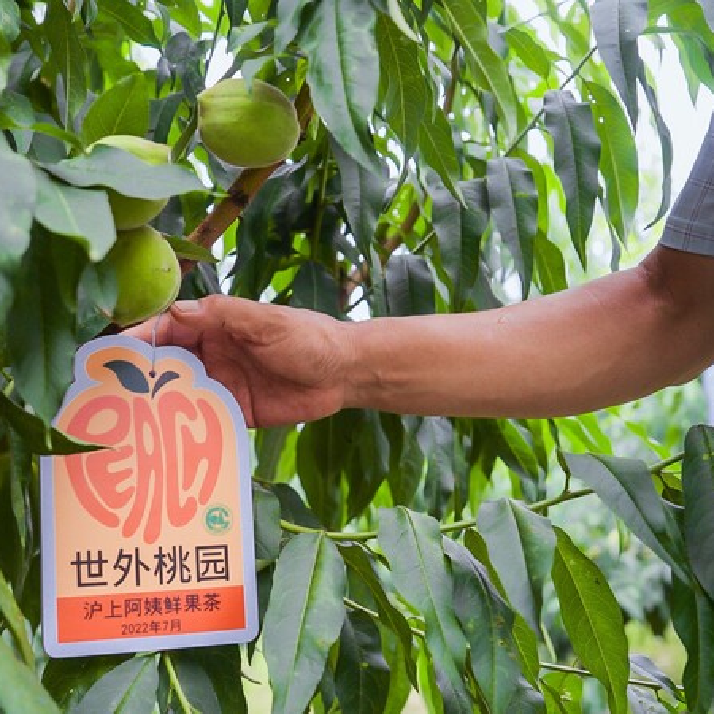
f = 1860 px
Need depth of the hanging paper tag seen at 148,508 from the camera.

106.0 cm.

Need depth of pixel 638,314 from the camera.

125.4 cm.

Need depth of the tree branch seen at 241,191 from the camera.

114.1 cm.

